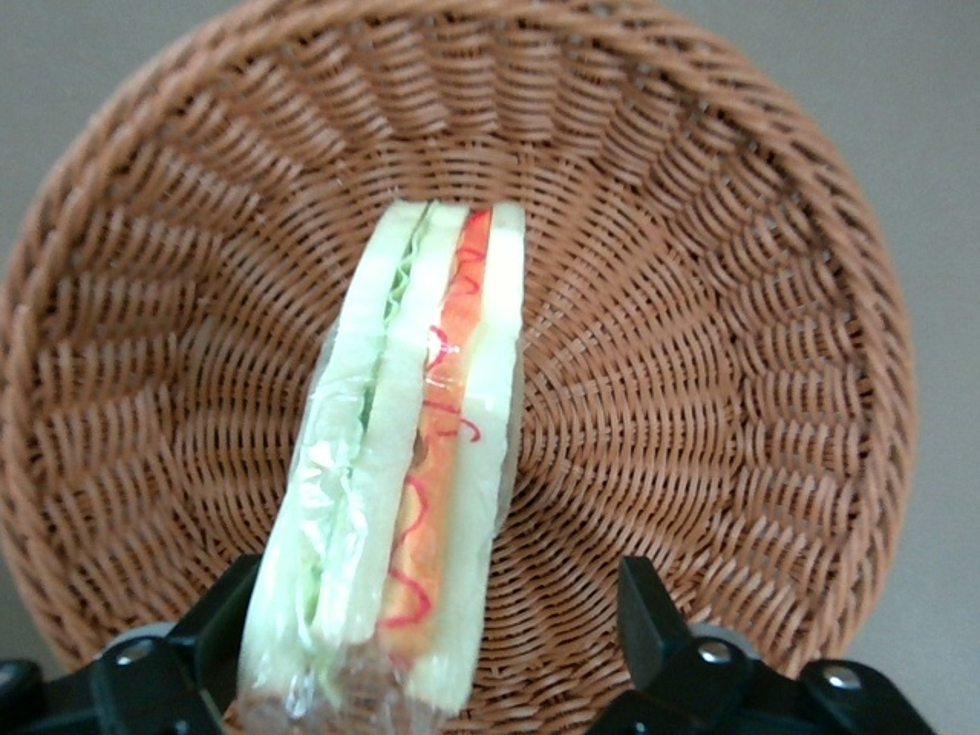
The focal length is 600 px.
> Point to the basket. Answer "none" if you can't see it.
<705, 307>
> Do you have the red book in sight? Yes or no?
No.
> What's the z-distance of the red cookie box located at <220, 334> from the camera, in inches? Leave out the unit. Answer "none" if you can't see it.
none
